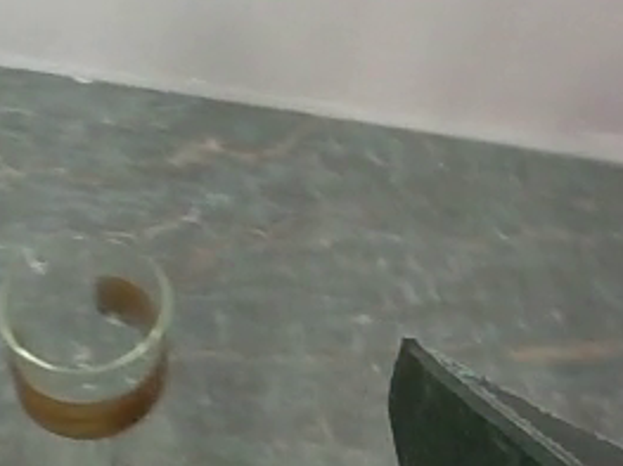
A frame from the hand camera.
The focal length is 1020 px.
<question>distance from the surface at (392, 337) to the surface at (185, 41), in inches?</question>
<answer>My estimate is 9.6 inches.</answer>
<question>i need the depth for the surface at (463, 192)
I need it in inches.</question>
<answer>It's about 26.3 inches away.</answer>
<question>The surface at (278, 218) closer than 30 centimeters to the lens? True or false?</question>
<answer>False</answer>
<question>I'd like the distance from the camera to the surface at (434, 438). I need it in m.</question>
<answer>The surface at (434, 438) sits about 0.135 meters away.</answer>
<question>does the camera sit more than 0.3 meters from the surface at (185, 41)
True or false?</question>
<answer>True</answer>
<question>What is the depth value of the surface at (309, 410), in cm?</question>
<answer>55.2 centimeters from the camera.</answer>
